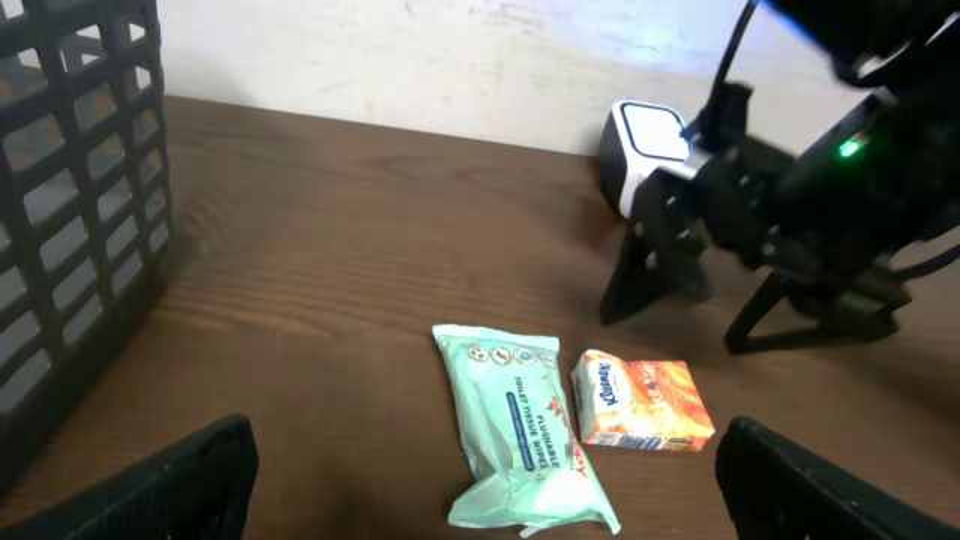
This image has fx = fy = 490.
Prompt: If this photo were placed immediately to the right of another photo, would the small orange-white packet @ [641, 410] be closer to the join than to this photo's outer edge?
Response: no

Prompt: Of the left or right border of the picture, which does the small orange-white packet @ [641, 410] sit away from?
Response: left

